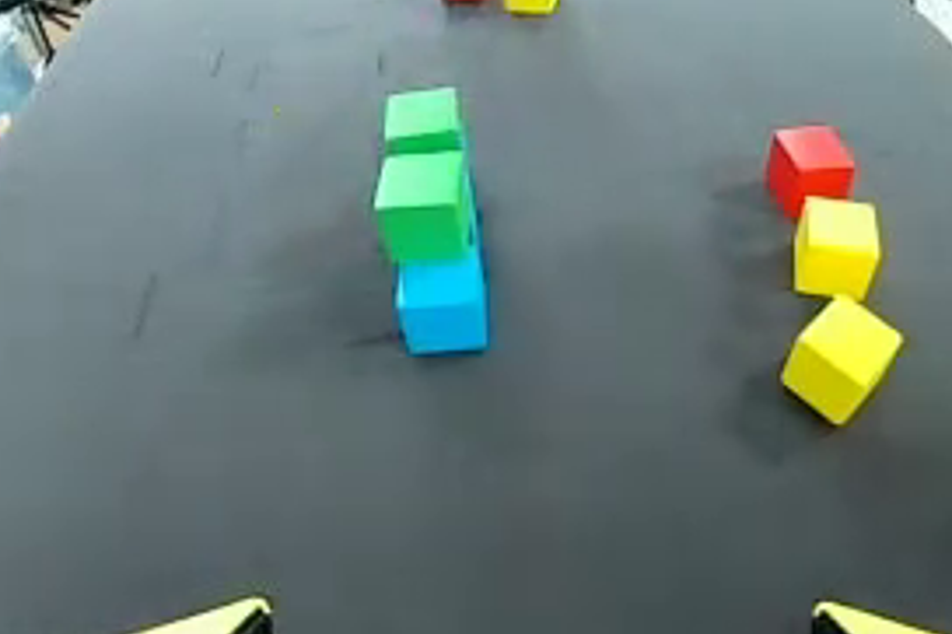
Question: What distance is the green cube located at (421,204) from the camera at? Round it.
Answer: Approx. 26 cm

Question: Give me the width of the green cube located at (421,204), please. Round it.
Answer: Approx. 3 cm

